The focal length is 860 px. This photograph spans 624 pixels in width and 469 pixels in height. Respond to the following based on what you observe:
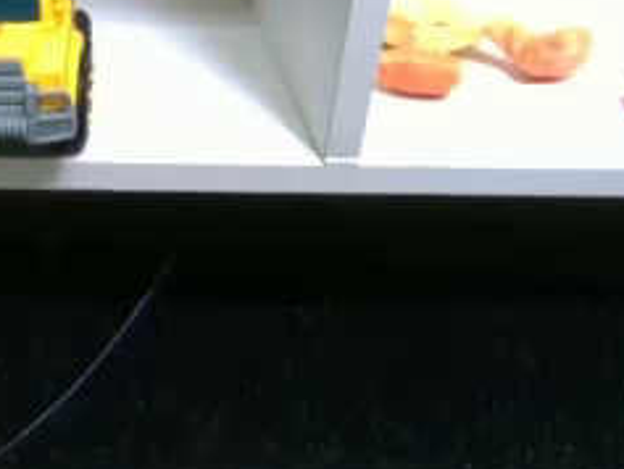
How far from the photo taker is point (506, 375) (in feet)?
1.27

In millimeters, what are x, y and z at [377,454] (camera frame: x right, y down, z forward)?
(23, 82, 329)

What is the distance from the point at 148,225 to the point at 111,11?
0.361 ft

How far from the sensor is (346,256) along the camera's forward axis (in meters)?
0.45

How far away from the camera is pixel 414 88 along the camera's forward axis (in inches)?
14.55

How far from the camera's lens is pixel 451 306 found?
424 millimetres

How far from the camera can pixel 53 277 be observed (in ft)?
1.28

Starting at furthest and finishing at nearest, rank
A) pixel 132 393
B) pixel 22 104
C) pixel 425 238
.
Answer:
pixel 425 238
pixel 132 393
pixel 22 104

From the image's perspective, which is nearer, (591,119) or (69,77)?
(69,77)

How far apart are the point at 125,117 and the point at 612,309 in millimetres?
255

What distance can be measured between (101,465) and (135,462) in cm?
1.3

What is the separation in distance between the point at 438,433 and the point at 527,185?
0.10 metres

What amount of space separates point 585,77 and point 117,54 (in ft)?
0.67

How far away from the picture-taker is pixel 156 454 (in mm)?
307

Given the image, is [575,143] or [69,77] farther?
[575,143]

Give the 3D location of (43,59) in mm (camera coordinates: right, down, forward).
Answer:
(-84, -56, 260)

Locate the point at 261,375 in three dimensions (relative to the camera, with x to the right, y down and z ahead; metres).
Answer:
(-0.021, 0.058, 0.356)

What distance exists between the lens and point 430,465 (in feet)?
1.08

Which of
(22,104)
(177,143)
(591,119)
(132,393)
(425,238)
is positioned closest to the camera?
(22,104)

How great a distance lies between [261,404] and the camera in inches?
13.45

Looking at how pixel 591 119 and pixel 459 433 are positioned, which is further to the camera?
pixel 591 119

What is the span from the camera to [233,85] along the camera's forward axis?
355 millimetres

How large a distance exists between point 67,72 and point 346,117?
0.319ft
